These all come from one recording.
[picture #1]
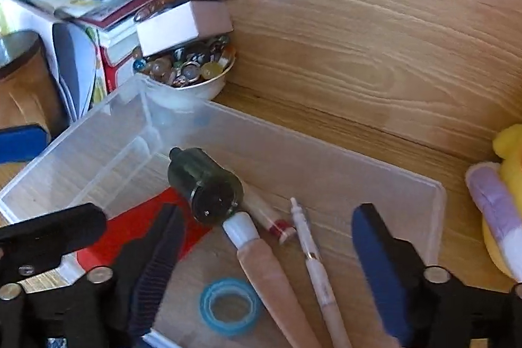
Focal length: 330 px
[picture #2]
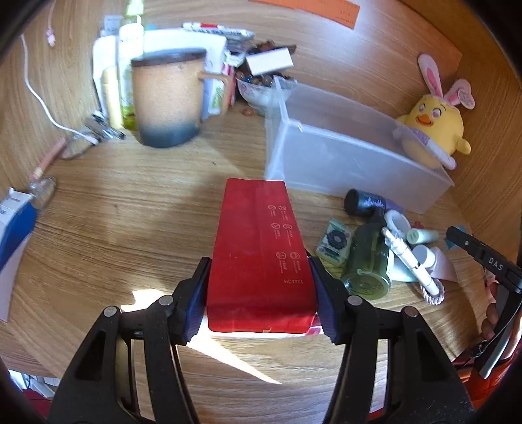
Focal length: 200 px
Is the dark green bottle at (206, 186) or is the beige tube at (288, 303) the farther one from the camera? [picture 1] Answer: the dark green bottle
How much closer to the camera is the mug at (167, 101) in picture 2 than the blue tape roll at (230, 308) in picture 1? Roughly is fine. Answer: 0.03 metres
